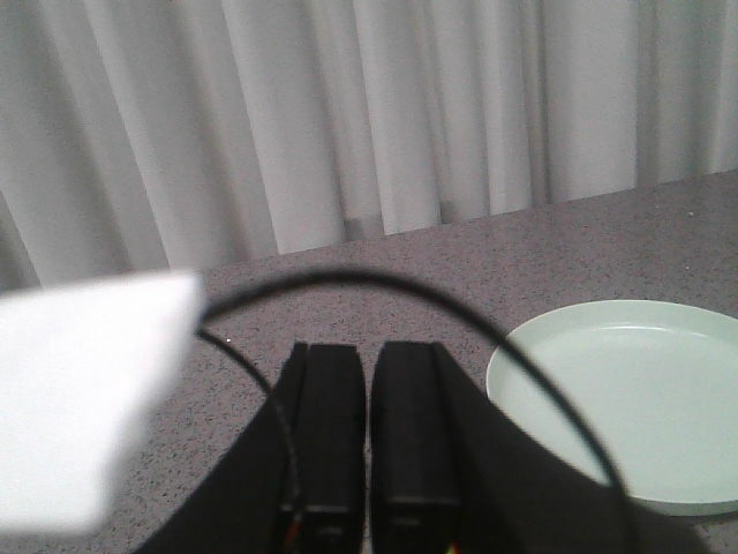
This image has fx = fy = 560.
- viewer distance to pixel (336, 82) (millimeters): 636
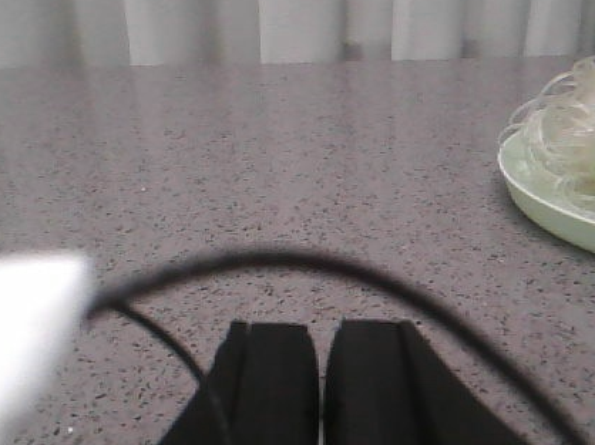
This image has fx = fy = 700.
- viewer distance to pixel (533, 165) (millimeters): 374
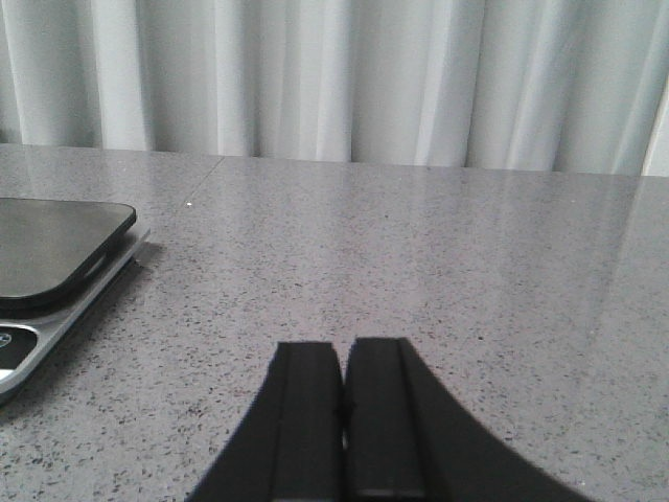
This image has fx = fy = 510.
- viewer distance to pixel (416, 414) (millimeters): 84
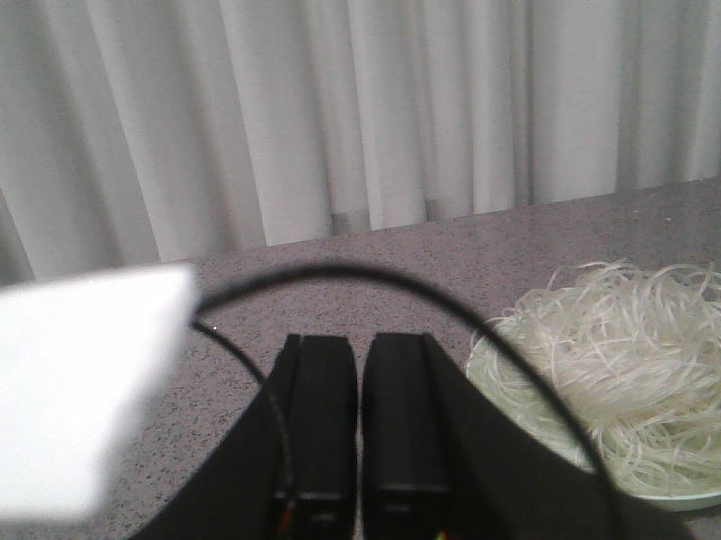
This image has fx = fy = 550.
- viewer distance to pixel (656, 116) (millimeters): 686
